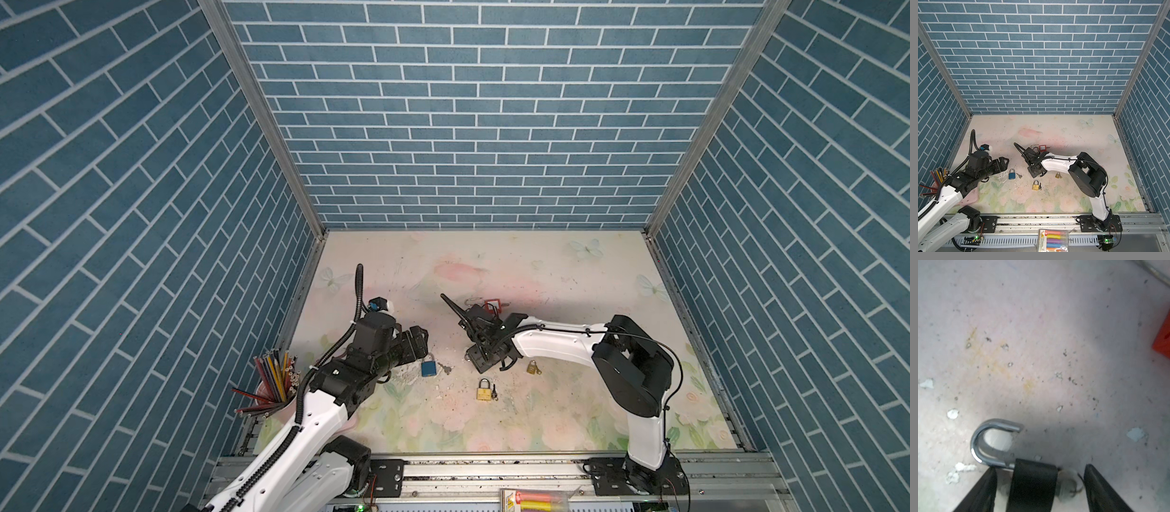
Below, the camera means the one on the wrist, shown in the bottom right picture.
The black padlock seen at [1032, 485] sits 0.7 cm from the gripper's fingertips.
